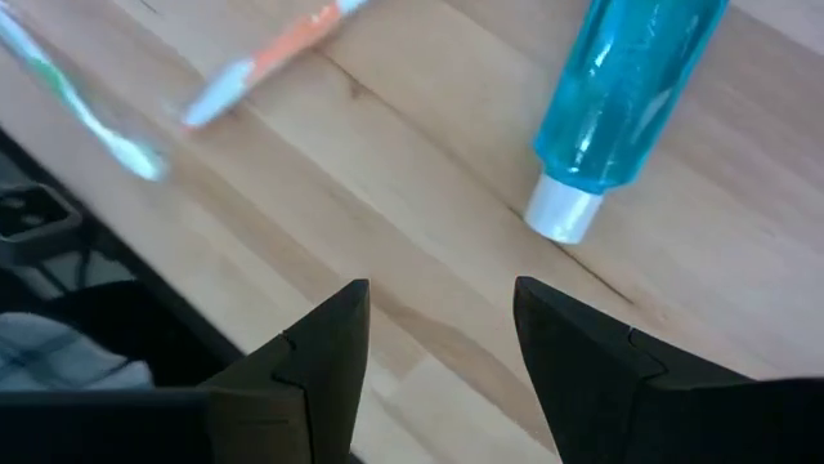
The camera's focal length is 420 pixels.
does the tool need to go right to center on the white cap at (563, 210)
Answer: Yes.
